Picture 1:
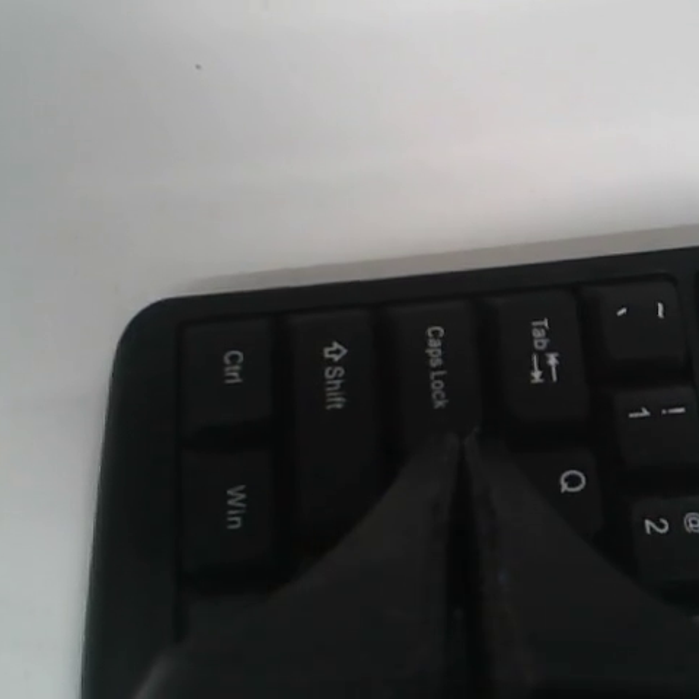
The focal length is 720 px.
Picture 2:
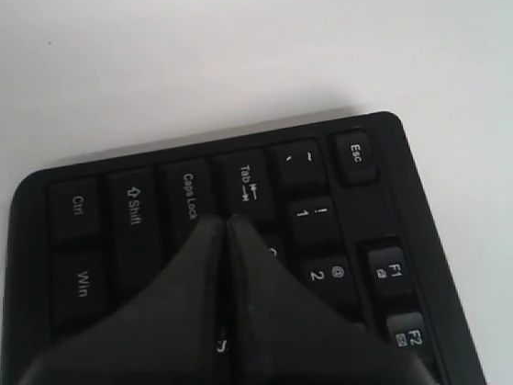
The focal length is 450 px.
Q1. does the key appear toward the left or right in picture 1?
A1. left

